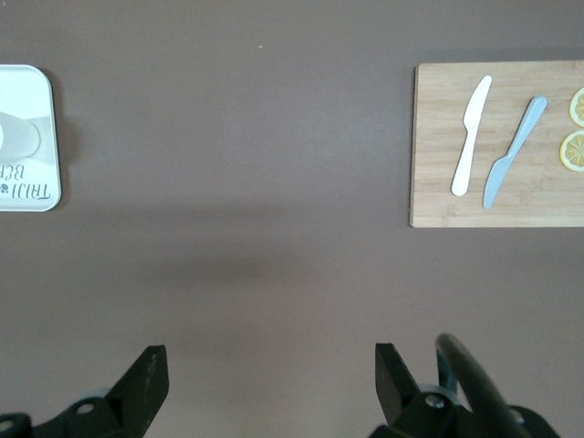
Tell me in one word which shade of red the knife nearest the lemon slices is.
Blue
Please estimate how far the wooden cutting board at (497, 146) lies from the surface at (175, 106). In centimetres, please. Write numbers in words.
forty-eight centimetres
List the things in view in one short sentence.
There is a white tray with a whitish cup-like item on it, a wooden board with two knives and two lemon slices, and black gripper parts over a grey surface.
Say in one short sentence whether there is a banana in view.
No, there is no banana in view.
